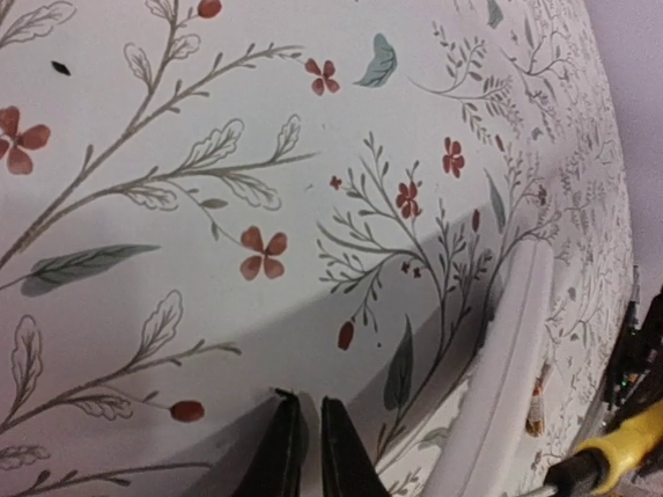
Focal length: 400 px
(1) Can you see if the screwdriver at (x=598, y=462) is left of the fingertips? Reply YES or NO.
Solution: NO.
